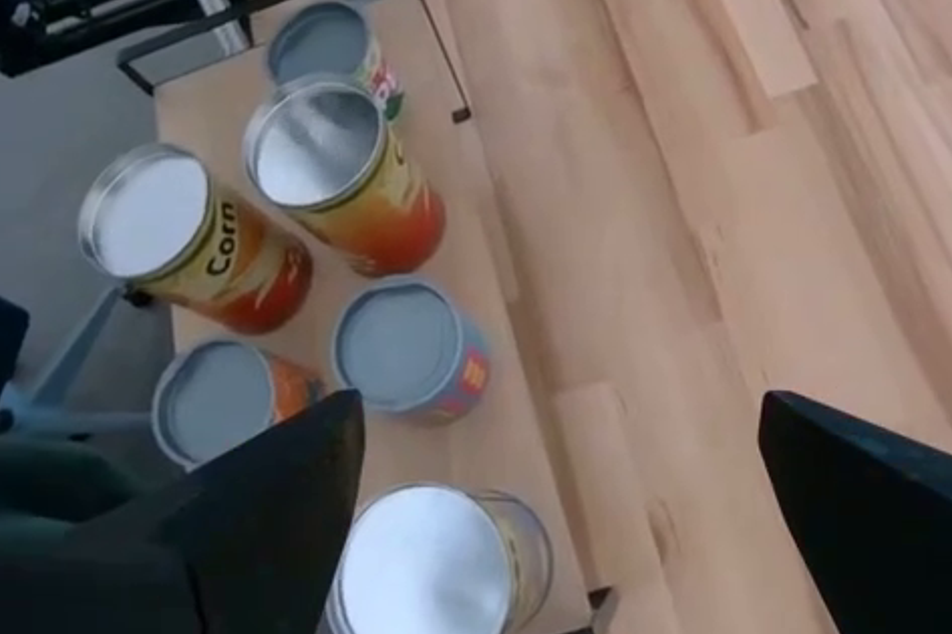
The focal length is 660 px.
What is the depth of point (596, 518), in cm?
45.3
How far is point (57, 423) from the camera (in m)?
1.25
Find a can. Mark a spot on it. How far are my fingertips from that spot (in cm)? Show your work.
Where the fingertips would meet: at (569, 414), depth ~ 10.9 cm
Can: at (174, 236), depth ~ 29.3 cm
Ahead = object depth - fingertip depth = 29.3 - 10.9 = 18.4 cm
Right of the fingertips ~ -16.0 cm
Down from the fingertips ~ -4.8 cm
Total distance = sqrt(ahead**2 + right**2 + down**2) = sqrt(18.4**2 + (-16.0)**2 + (-4.8)**2) = 24.9 cm
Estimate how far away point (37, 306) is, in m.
1.52
